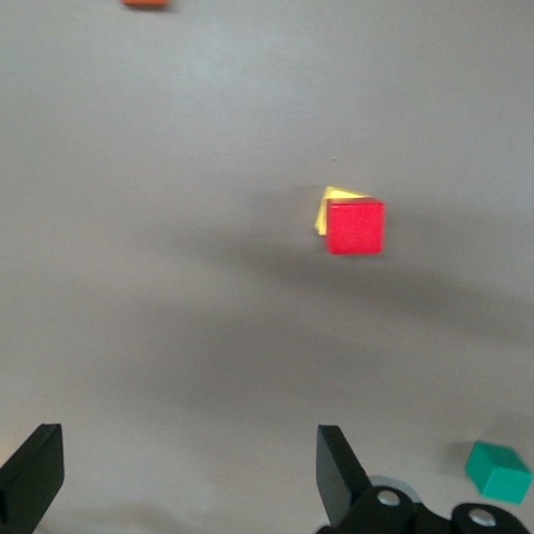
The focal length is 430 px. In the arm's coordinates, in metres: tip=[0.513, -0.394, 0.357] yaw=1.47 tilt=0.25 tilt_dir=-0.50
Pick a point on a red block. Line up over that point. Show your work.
Red block: at (356, 226)
Going straight down, the gripper lands at: (239, 225)
Offset right in the picture ≈ 0.115 m
Offset up in the picture ≈ 0.021 m
Picture right, in the arm's axes = (cos(yaw), sin(yaw)) = (cos(1.47), sin(1.47)) = (0.101, 0.995)
Picture up, in the arm's axes = (-sin(yaw), cos(yaw)) = (-0.995, 0.101)
Move = offset right × picture right + offset up × picture up = 0.115 × (0.101, 0.995) + 0.021 × (-0.995, 0.101) = (-0.009, 0.117) m
Goal = tip + move = (0.513, -0.394) + (-0.009, 0.117) = (0.504, -0.277) m
Distance to move = √((-0.009)² + 0.117²) = 0.117 m
Lined up to begin with (within 0.02 m)? 0.117 ≥ 0.02, so no
